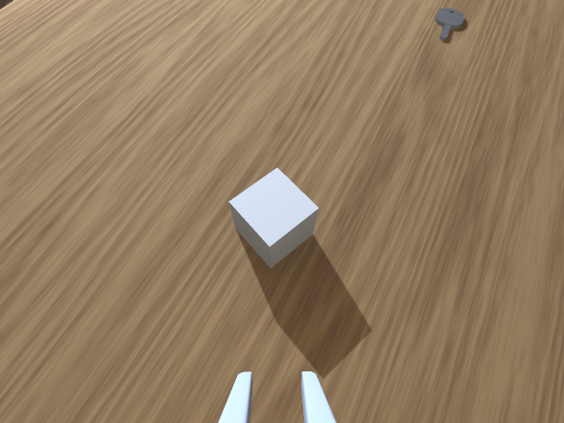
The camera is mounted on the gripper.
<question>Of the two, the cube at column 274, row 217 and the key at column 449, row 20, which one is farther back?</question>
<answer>key</answer>
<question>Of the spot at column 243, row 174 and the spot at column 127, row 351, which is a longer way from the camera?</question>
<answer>spot at column 243, row 174</answer>
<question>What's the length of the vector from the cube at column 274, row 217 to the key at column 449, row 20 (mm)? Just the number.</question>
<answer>281</answer>
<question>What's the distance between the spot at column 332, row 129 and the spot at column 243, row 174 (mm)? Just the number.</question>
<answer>80</answer>
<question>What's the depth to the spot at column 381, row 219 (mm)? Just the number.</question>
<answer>236</answer>
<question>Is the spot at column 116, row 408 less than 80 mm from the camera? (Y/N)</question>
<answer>N</answer>
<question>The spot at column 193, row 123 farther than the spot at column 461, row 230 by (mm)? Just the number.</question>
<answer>40</answer>
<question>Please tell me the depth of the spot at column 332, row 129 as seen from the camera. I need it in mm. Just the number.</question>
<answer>272</answer>
